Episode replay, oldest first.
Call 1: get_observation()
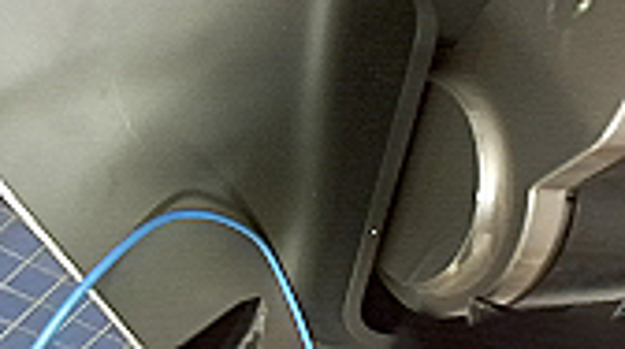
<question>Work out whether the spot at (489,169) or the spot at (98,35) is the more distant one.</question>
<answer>The spot at (98,35), I'd say.</answer>
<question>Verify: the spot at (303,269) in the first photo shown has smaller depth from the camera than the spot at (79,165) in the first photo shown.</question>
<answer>no</answer>
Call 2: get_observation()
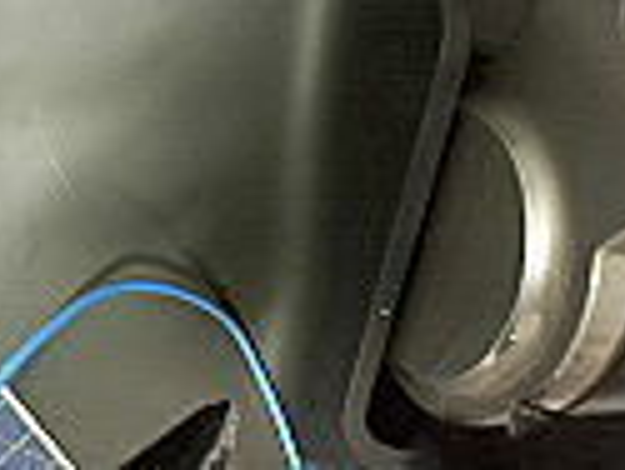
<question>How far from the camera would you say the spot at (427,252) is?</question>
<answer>0.163 metres or so.</answer>
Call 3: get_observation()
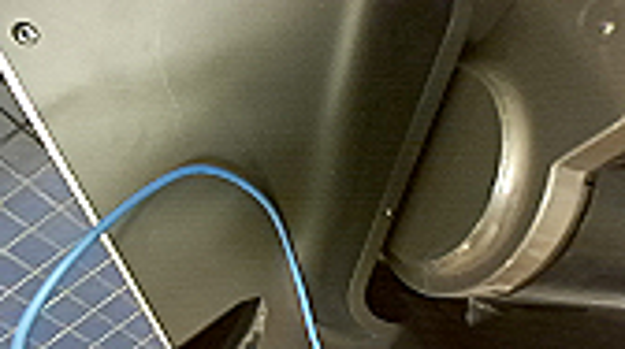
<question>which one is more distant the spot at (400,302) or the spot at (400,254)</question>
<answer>The spot at (400,302) sits farther back.</answer>
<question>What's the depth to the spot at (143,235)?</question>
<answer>0.172 metres, roughly.</answer>
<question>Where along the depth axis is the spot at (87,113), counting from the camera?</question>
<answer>0.154 metres from the camera.</answer>
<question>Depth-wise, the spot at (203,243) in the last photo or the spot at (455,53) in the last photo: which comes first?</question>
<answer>The spot at (455,53) in the last photo is nearer.</answer>
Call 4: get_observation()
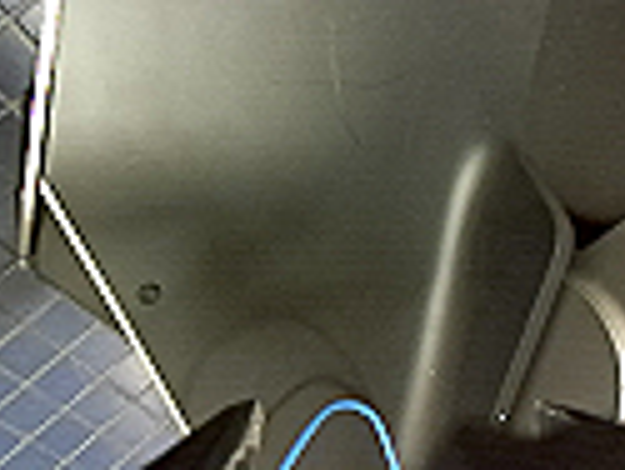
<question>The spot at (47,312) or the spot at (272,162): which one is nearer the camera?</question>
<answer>The spot at (272,162) is closest.</answer>
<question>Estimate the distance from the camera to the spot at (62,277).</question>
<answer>That's 0.188 metres.</answer>
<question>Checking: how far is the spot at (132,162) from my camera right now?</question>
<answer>I'd estimate 0.176 metres.</answer>
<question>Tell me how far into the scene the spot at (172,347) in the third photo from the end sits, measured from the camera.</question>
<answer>Maybe 0.178 metres.</answer>
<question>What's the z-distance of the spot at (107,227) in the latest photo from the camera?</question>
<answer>Somewhere near 0.176 metres.</answer>
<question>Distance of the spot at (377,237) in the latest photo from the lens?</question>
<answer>Around 0.221 metres.</answer>
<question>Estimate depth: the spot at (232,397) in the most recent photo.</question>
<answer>Close to 0.207 metres.</answer>
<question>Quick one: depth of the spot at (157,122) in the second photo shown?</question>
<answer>It's about 0.159 metres away.</answer>
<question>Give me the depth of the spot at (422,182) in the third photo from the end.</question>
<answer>About 0.153 metres from the camera.</answer>
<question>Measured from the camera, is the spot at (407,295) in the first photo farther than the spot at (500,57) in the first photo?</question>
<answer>yes</answer>
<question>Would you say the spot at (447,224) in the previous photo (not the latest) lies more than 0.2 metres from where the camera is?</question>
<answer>no</answer>
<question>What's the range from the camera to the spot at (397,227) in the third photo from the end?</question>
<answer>Looks like 0.158 metres.</answer>
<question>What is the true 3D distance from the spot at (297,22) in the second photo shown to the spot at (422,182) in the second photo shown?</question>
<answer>Just about 0.074 metres.</answer>
